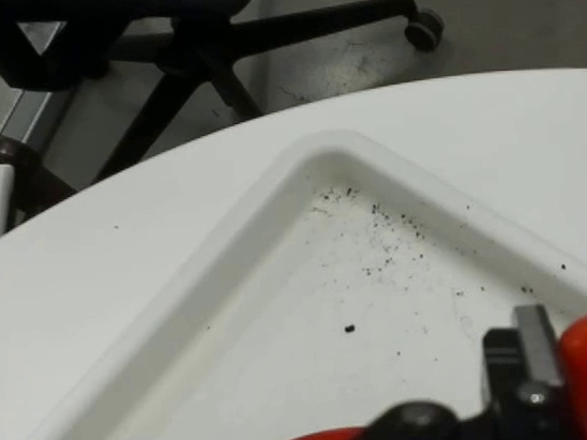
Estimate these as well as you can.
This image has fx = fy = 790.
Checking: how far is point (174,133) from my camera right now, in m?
1.558

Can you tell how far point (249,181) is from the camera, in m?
0.426

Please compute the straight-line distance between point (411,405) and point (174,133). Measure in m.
1.470

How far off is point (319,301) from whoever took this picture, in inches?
14.5

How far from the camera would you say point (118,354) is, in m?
0.357

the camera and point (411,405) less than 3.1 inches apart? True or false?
False

